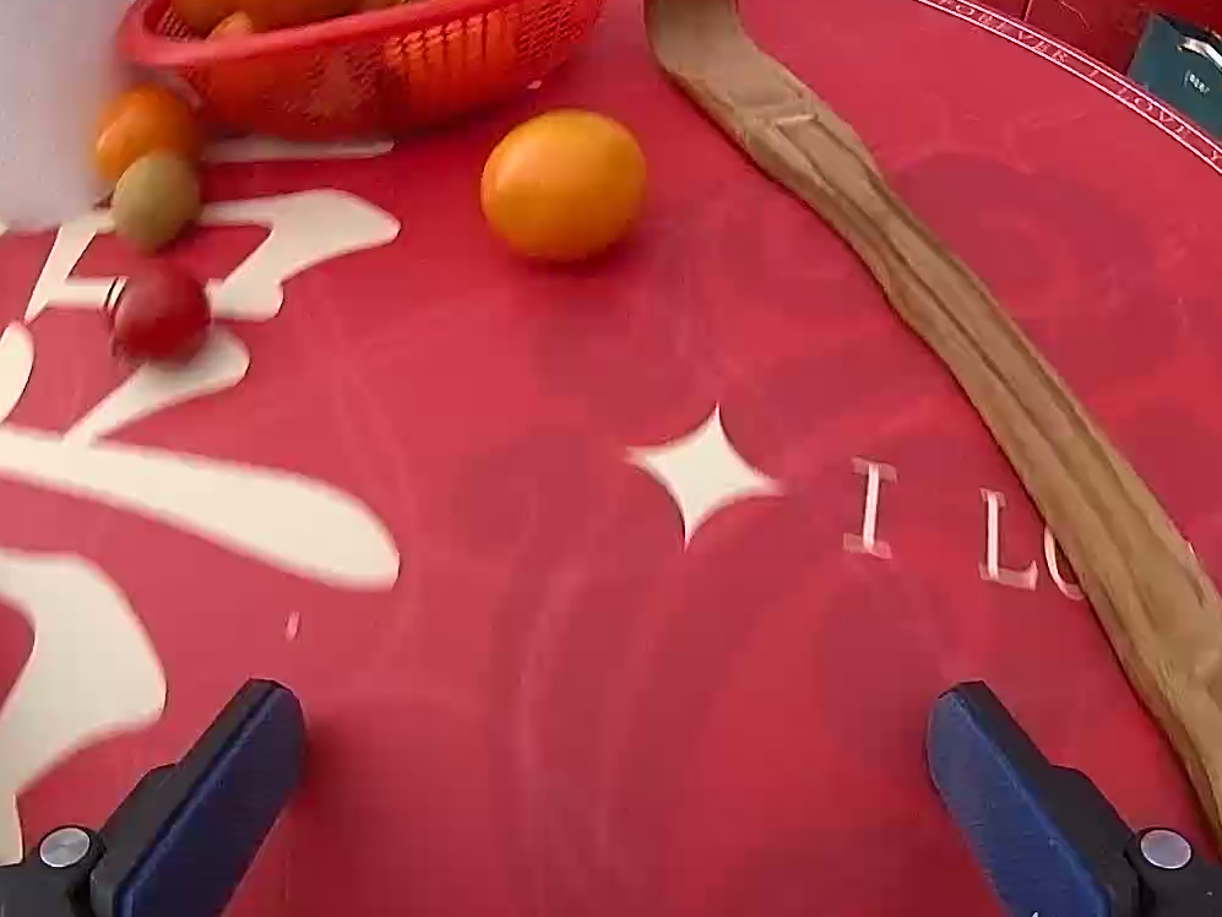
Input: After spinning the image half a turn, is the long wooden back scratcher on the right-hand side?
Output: no
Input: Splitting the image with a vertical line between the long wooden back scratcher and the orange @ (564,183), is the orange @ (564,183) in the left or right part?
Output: left
